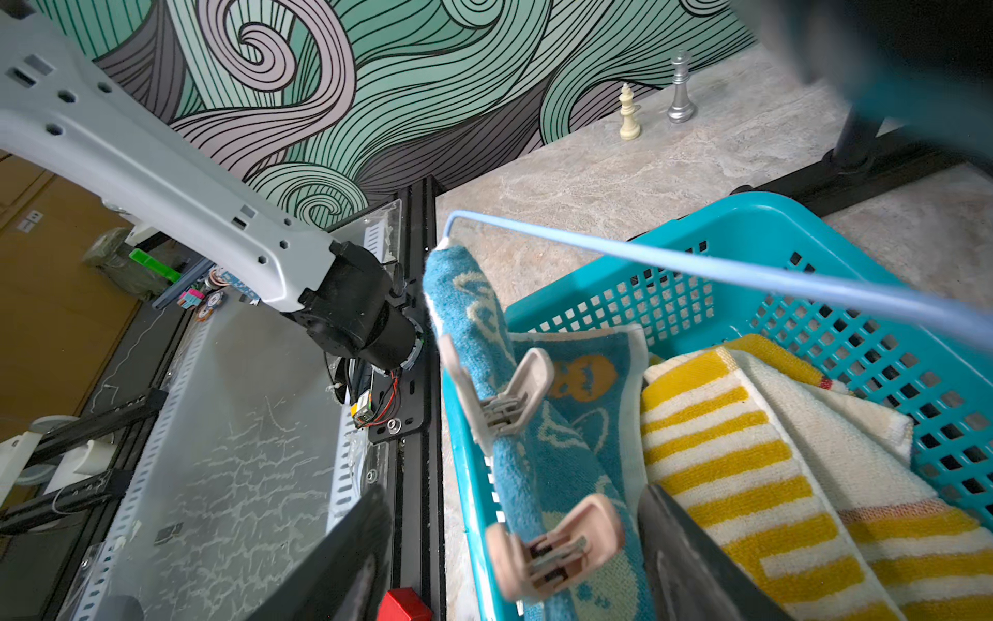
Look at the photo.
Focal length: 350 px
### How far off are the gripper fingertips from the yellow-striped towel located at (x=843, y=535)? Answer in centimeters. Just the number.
16.6

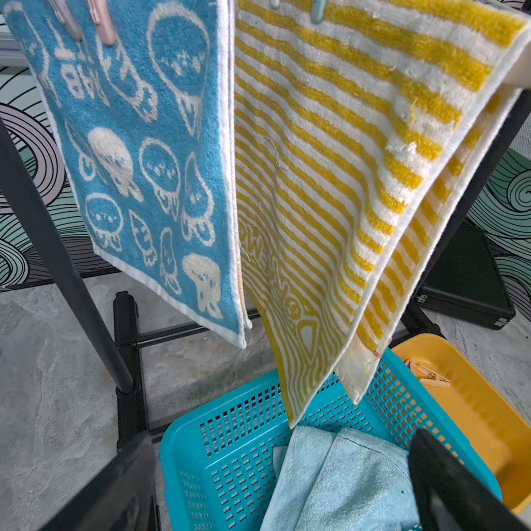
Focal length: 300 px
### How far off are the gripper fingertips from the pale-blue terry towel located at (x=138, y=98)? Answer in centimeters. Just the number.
22.2

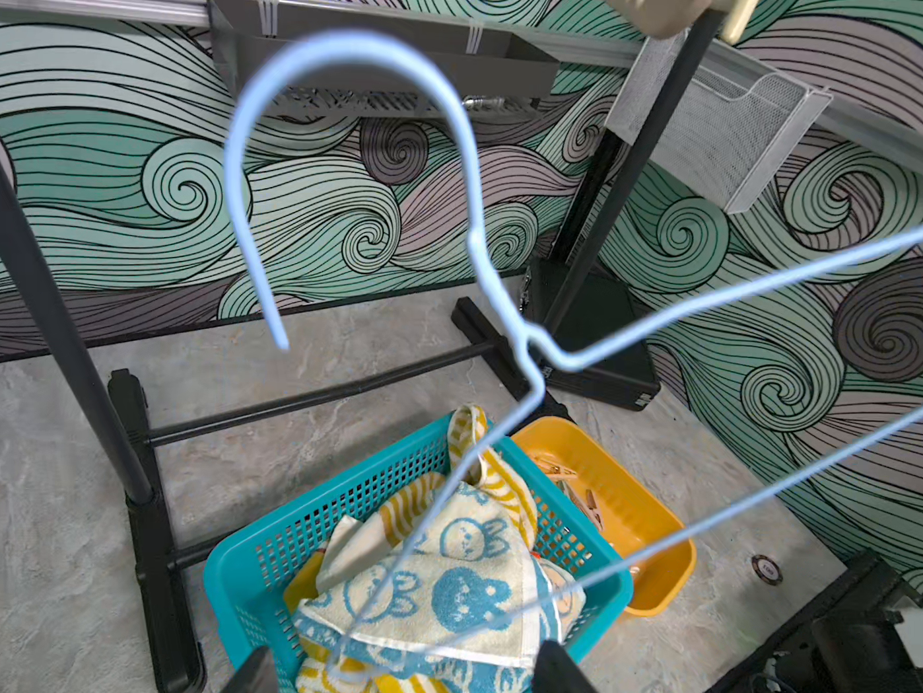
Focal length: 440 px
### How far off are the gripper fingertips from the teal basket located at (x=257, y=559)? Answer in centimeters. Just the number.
37.6

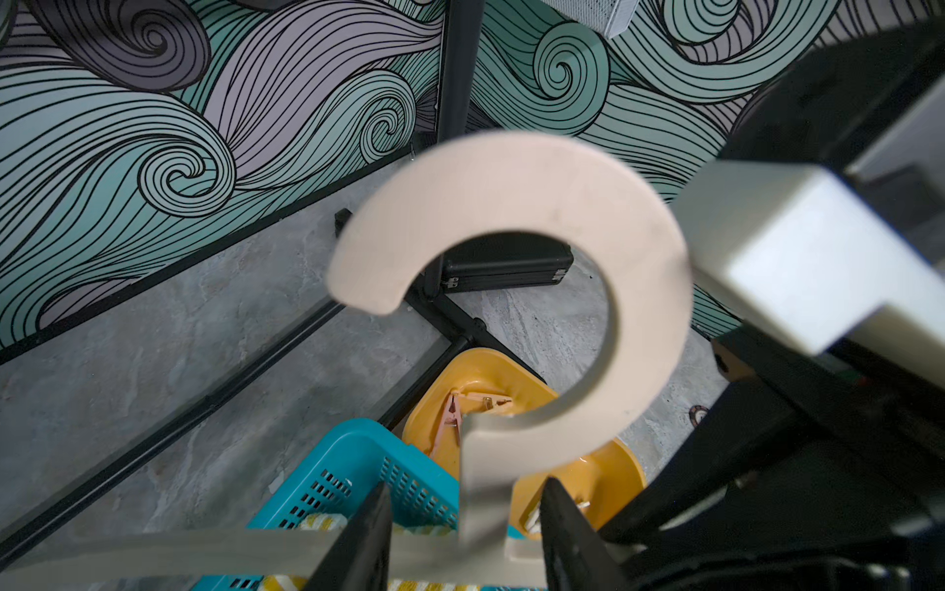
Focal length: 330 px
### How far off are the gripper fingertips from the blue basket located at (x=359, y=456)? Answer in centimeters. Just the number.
24.8

